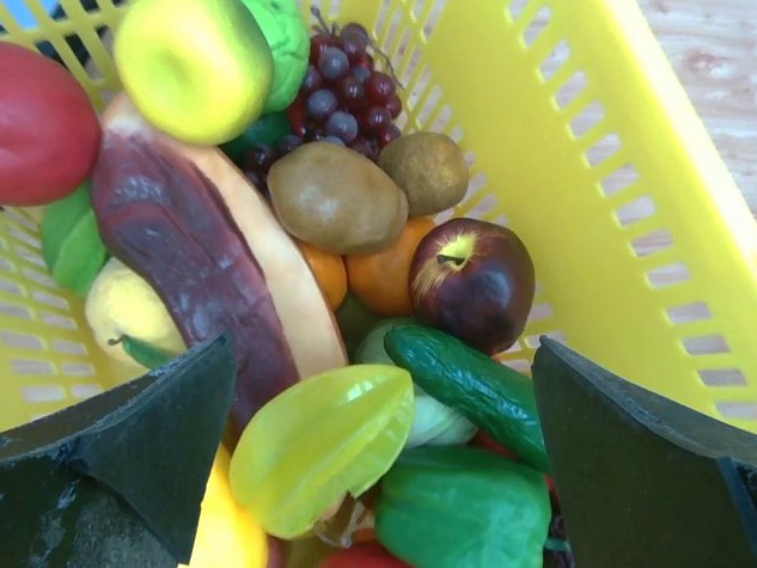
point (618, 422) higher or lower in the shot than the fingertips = lower
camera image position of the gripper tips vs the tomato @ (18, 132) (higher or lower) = lower
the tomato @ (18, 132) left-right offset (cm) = left: 17
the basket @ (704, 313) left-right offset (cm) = right: 13
